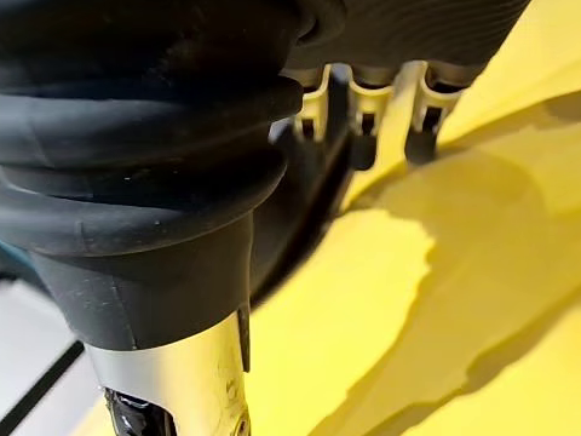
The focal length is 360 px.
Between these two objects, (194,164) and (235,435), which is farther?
(235,435)

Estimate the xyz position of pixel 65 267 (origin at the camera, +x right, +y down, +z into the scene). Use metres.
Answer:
(-0.038, 0.008, 0.066)

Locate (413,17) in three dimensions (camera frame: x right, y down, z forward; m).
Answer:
(0.025, -0.041, 0.072)

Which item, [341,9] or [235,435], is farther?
[235,435]

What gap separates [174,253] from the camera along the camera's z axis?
0.222 feet

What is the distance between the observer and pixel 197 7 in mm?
49

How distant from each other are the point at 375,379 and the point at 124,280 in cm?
11.5

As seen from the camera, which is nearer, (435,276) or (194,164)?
(194,164)

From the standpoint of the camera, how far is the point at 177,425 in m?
0.085

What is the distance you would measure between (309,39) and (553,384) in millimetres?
114

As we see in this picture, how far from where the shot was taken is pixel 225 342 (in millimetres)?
85

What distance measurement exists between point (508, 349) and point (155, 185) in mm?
118

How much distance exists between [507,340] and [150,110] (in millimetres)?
126

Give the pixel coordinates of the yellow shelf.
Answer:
(338, 303)

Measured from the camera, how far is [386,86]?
0.406 feet

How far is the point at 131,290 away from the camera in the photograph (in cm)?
6.9

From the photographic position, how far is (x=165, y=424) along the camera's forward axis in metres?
0.084

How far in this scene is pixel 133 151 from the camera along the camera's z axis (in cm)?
5.4
